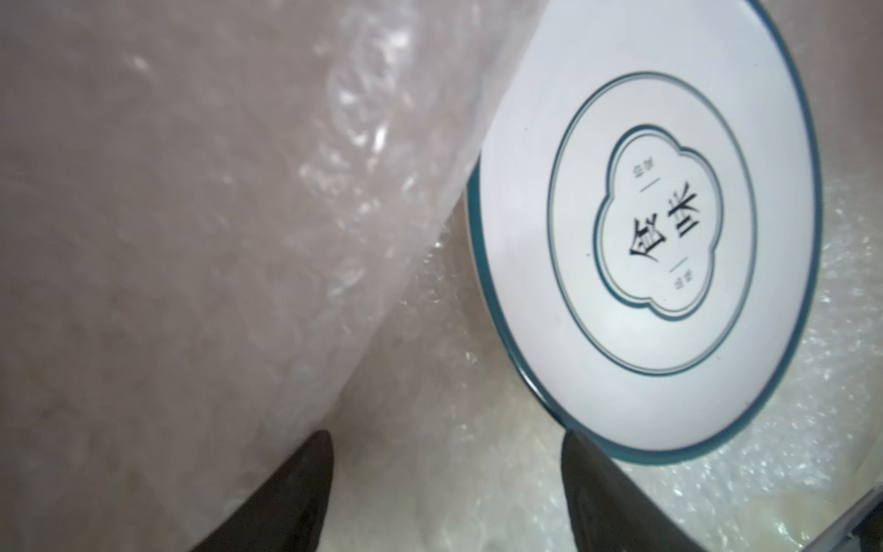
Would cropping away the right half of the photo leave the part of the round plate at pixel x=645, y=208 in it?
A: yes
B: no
B
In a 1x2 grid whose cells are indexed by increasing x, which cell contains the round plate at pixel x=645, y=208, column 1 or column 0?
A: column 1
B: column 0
A
